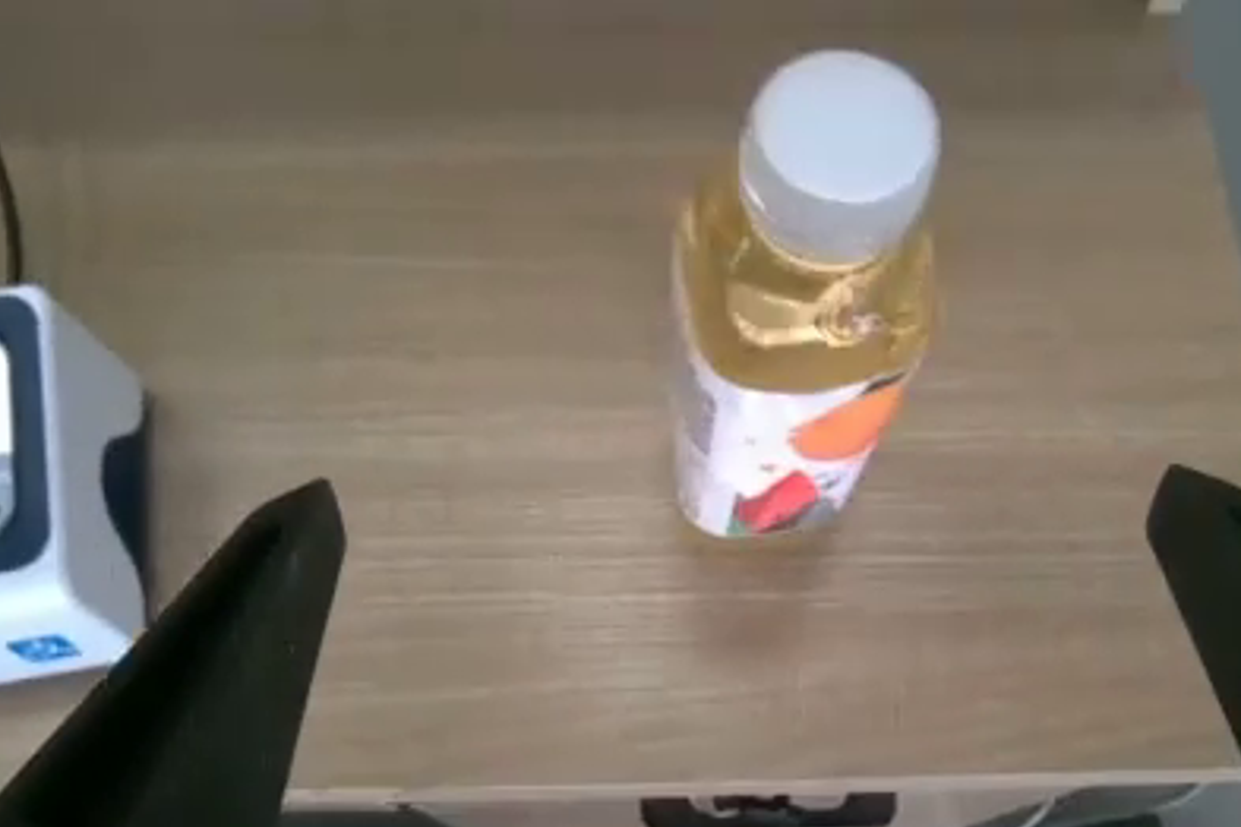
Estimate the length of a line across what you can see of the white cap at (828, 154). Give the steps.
Physical size: about 3.8 cm
Endpoints: (746, 127), (925, 186)
Size in pixels = sqrt((925 - 746)^2 + (186 - 127)^2) = 188 px
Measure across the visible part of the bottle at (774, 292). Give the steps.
Physical size: about 6.4 cm
Endpoints: (673, 291), (932, 296)
Size in pixels = sqrt((932 - 673)^2 + (296 - 291)^2) = 259 px
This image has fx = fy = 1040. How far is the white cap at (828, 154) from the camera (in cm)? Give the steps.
Distance from the camera = focal length * physical size / size in pixels = 1040 * 3.8 / 188 = 21.0 cm
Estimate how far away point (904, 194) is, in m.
0.208
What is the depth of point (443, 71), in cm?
44.6
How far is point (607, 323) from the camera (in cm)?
40.1
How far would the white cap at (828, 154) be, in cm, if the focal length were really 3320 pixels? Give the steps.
Distance from the camera = focal length * physical size / size in pixels = 3320 * 3.8 / 188 = 67.1 cm
